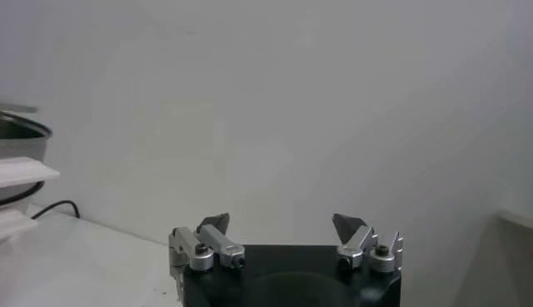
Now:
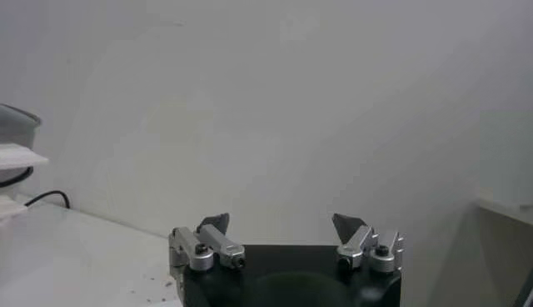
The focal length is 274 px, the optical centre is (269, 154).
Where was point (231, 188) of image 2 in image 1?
[242, 197]
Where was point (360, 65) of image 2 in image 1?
[374, 71]
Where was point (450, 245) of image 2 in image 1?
[470, 258]
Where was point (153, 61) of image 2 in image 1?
[163, 69]
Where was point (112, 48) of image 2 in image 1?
[122, 57]
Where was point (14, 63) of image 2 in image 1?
[27, 73]
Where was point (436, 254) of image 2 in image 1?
[456, 267]
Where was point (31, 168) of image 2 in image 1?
[41, 183]
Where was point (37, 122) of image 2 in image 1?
[48, 133]
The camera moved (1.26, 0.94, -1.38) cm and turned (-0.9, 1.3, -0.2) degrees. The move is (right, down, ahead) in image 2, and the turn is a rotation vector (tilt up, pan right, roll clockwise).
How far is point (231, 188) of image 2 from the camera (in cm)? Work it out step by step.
In image 1: (242, 197)
Lens distortion: small
With the camera's turn undone = (242, 197) rotated by (0.9, -1.3, 0.2) degrees = (236, 193)
Parallax in x = 236 − 231 = 5 px, too small to triangulate
Estimated depth ≈ 61.0 cm
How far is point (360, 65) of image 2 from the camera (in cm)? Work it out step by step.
In image 1: (374, 71)
Lens distortion: small
With the camera's turn undone = (374, 71) rotated by (0.9, -1.3, 0.2) degrees = (368, 67)
Parallax in x = 368 − 360 = 8 px, too small to triangulate
Estimated depth ≈ 56.9 cm
